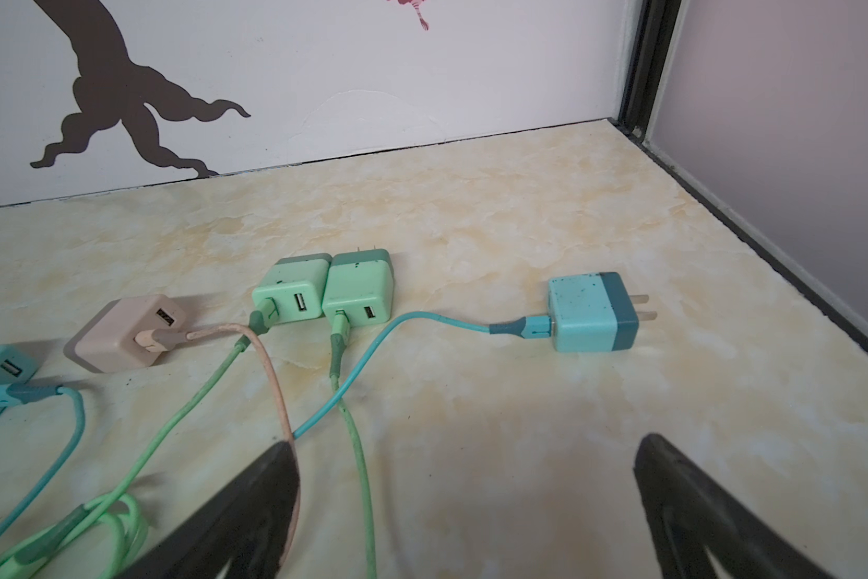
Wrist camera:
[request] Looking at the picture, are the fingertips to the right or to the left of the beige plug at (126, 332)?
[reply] Right.
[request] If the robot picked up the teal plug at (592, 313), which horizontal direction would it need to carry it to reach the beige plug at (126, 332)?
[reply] Left.
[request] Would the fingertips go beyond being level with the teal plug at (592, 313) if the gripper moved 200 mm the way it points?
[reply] Yes.
